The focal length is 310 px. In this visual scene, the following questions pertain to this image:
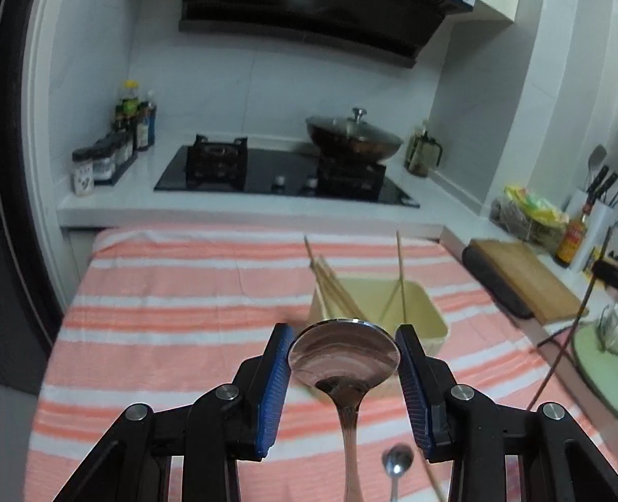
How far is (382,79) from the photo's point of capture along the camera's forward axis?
112.2 cm

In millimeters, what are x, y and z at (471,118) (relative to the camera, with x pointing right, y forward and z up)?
(597, 987, 502)

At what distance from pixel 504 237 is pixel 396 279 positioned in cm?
63.6

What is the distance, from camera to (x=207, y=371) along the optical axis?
1.298 ft

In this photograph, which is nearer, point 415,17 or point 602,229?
point 602,229

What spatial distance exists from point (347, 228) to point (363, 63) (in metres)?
0.770

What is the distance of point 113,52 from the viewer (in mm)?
702

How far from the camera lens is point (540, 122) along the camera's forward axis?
79.9cm

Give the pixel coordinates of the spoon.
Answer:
(346, 360)

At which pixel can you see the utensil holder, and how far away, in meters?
(427, 318), 0.411 meters

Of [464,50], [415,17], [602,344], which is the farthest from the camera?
[464,50]

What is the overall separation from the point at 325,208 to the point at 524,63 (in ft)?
2.691

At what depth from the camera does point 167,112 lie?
103.1 cm

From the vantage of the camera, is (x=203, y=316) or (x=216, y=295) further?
(x=216, y=295)

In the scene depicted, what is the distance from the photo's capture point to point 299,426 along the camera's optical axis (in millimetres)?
350

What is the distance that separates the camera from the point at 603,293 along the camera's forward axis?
2.153ft

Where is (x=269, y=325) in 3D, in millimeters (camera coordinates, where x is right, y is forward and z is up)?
(-64, 490, -118)

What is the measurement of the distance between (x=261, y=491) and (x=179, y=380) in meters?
0.181

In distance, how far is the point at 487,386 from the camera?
425 millimetres
